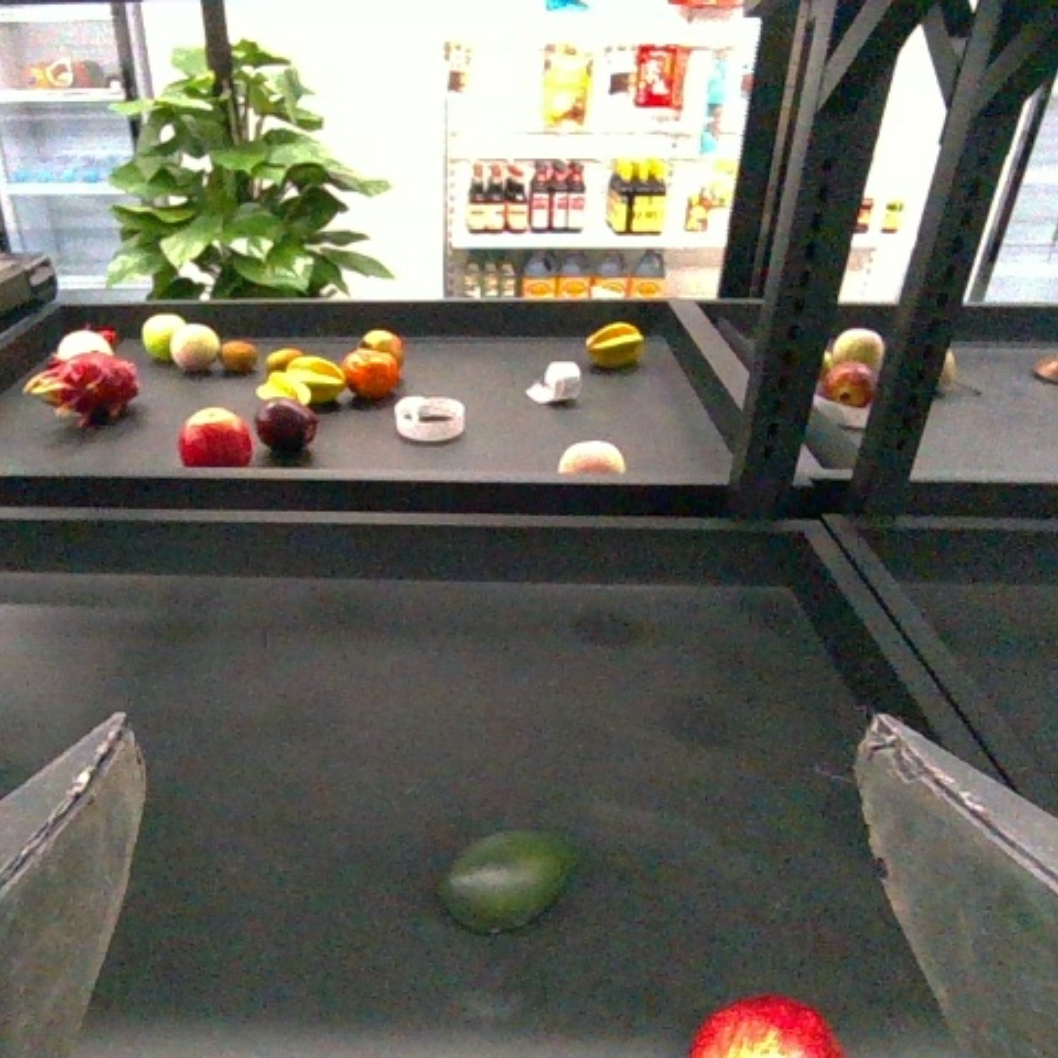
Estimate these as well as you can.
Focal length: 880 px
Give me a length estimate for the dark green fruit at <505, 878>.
About 8.4 cm
